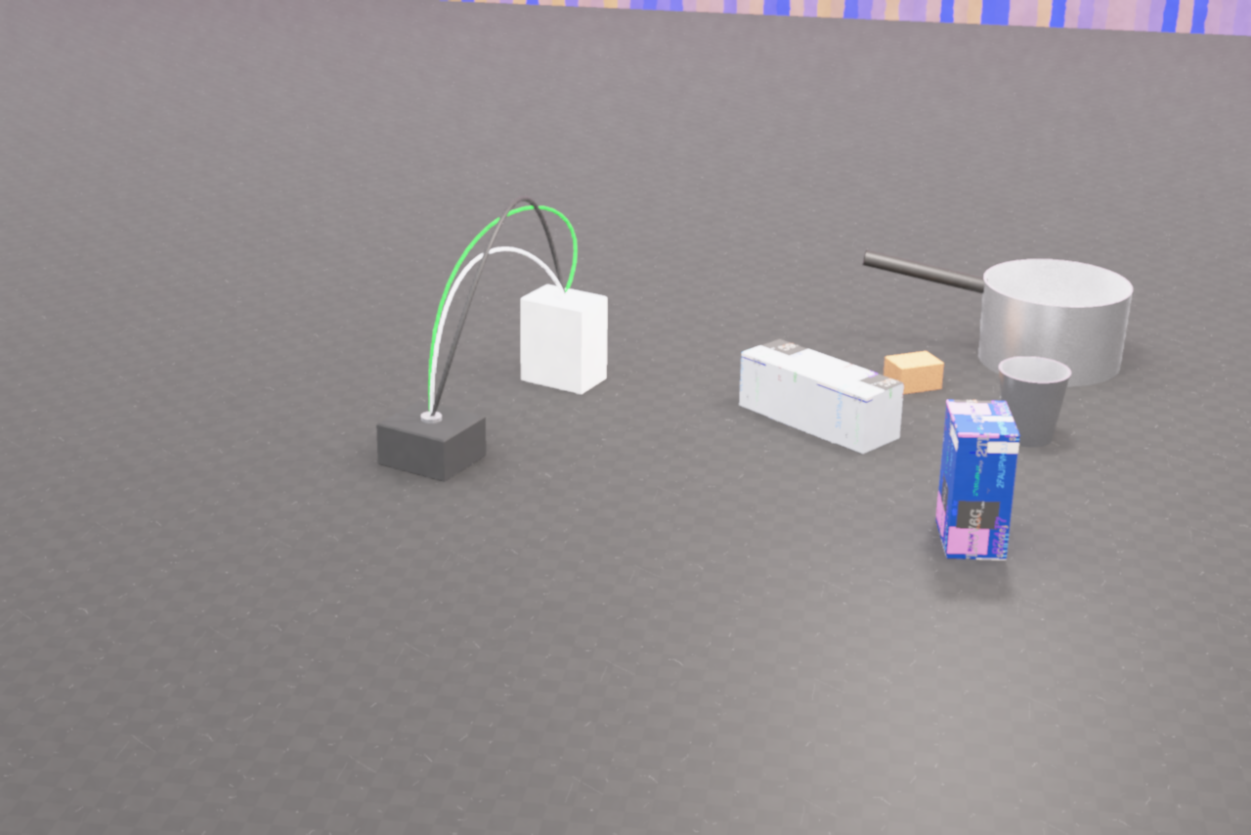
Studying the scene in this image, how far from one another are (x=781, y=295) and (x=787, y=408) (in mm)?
498

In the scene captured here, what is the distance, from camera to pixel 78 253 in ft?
9.71

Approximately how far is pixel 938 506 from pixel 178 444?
924mm

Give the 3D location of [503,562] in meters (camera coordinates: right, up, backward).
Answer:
(-0.132, -0.157, -2.012)

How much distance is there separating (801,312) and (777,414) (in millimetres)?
418

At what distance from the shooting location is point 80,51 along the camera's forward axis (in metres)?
4.33

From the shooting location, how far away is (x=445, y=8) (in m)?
4.88

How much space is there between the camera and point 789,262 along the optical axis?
2.98 metres

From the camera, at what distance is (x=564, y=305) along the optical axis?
95.38 inches

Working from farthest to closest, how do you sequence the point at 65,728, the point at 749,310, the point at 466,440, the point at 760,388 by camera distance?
1. the point at 749,310
2. the point at 760,388
3. the point at 466,440
4. the point at 65,728

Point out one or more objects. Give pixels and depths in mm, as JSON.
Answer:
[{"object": "box", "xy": [915, 372], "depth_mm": 2467}]

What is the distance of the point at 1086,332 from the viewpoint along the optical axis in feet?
8.13

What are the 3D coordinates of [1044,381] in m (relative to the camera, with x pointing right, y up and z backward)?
(0.512, 0.044, -2.274)

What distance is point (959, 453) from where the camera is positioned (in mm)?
1988

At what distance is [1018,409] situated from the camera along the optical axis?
7.543 feet

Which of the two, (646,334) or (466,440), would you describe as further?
(646,334)

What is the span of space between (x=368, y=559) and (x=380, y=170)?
61.30 inches

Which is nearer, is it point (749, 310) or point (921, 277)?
point (921, 277)
